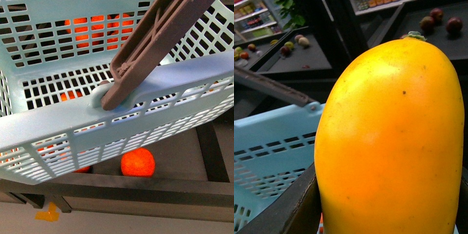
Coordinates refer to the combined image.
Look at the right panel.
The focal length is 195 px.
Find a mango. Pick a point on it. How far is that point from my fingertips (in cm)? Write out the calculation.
Where the fingertips would meet: pixel (384, 162), depth ~ 10.0 cm
Mango: pixel (392, 141), depth ~ 6.4 cm
Ahead = object depth - fingertip depth = 6.4 - 10.0 = -3.6 cm
Right of the fingertips ~ 0.0 cm
Down from the fingertips ~ -1.5 cm
Distance = sqrt(ahead**2 + right**2 + down**2) = sqrt((-3.6)**2 + 0.0**2 + (-1.5)**2) = 3.9 cm
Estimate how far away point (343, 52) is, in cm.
86.0
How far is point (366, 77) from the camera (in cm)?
7.0
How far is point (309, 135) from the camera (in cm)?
27.6
